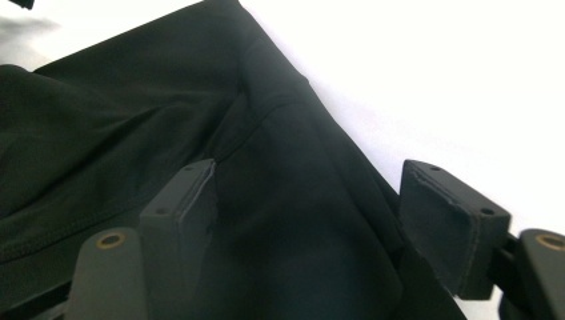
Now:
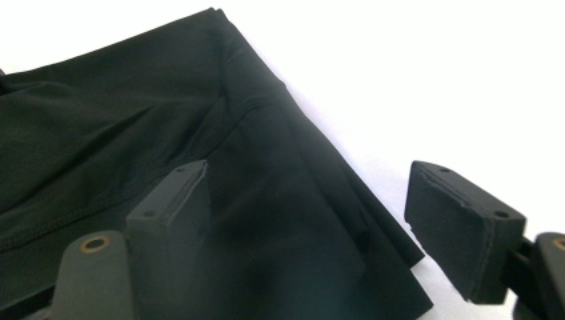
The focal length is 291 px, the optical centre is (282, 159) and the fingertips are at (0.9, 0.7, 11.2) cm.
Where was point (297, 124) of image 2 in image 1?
[323, 124]
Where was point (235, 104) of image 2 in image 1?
[257, 101]
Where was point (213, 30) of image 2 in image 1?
[228, 17]
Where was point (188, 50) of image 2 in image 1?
[200, 38]
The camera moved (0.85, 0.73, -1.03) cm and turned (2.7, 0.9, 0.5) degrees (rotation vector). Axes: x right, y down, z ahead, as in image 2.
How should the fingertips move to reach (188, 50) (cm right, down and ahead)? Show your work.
Match in image 1: (200, 38)
Lens distortion: small
Without the rotation = (200, 38) rotated by (-2.7, -0.9, -0.5) degrees = (196, 54)
Shift in x = 196 - 188 = 8 px, too small to triangulate
Estimated depth: about 21.5 cm
Right of the camera: about -7.0 cm
Down from the camera: about -8.2 cm
From the fingertips = (right, down, depth) - fingertips = (-7.0, -8.2, 21.5) - (0.9, 0.7, 11.2) = (-7.9, -8.9, 10.3) cm
Between the fingers? no
